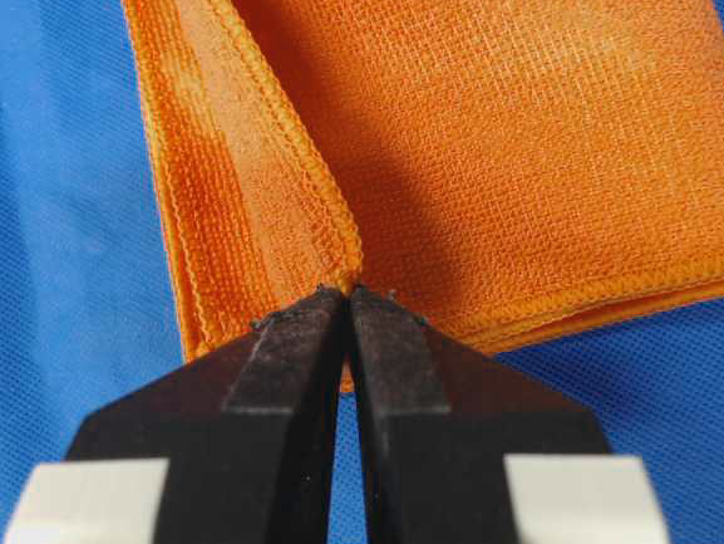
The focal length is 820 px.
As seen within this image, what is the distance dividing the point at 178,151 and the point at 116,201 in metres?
0.042

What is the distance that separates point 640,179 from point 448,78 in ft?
0.164

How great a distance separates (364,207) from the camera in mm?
191

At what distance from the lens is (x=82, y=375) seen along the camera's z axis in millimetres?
224

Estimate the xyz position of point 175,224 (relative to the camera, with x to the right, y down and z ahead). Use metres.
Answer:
(-0.045, -0.012, 0.197)

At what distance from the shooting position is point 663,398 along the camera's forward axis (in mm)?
198

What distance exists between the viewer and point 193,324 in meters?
0.196

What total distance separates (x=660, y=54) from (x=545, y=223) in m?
0.047

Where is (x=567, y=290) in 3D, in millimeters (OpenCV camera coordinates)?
(47, 4, 186)

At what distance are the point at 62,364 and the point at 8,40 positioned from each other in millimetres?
100

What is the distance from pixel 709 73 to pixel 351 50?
0.273 feet

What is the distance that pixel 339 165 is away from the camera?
19.3cm

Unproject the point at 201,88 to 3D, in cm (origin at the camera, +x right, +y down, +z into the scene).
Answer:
(-3.9, -4.5, 19.9)

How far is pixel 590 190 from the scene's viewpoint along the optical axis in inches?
7.39

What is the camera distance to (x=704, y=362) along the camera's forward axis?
198 mm

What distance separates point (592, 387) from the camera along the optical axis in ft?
0.658

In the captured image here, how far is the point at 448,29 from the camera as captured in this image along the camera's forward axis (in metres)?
0.194

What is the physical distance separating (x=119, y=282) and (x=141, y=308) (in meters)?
0.010
